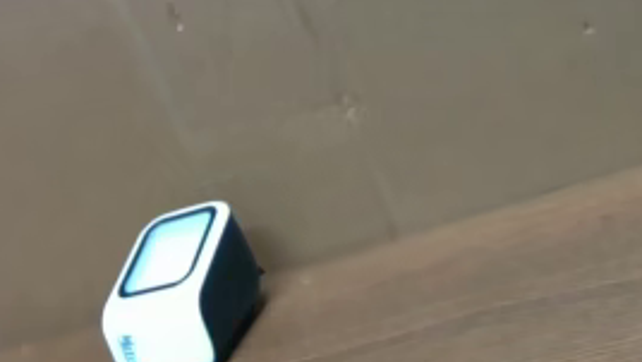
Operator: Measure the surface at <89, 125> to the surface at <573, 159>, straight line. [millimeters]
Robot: roughly 408 mm
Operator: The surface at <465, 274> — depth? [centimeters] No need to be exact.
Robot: roughly 55 cm
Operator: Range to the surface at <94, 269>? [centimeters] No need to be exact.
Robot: roughly 76 cm
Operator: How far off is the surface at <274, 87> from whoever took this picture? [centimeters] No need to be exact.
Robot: roughly 64 cm
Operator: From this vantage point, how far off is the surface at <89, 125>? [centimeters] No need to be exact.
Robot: roughly 70 cm
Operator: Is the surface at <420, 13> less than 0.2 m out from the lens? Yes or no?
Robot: no
